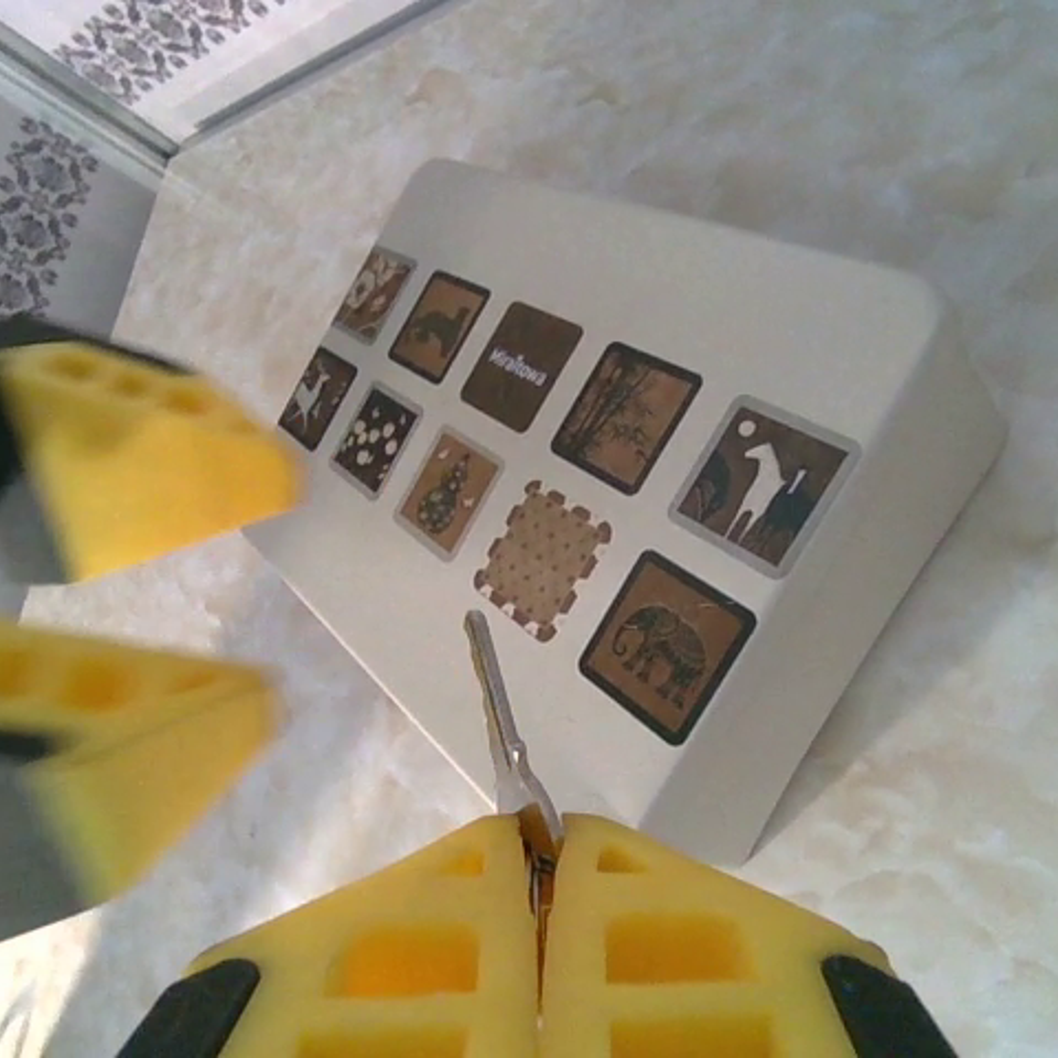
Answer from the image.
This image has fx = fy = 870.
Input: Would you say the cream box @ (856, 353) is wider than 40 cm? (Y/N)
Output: N.
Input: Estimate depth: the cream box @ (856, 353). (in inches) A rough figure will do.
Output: 8
